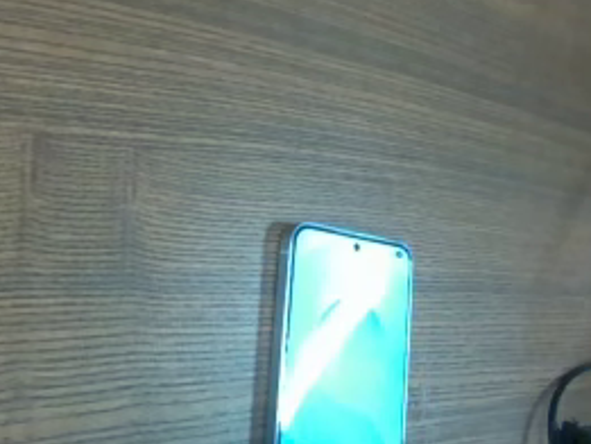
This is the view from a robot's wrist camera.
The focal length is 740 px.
From the camera's viewpoint, is the point at x=209, y=261 closer in than the point at x=388, y=96?
=> yes
Calculate the distance from the phone @ x=345, y=411 to the point at x=503, y=268.
=> approx. 14.1 centimetres
Where along the depth axis is the phone @ x=345, y=411, counting from the camera?
=> approx. 29.1 centimetres
What's the camera depth reading for the point at x=503, y=216?
=> approx. 39.4 centimetres
What's the distance from my viewpoint to the point at x=284, y=270?
=> approx. 28.5 centimetres
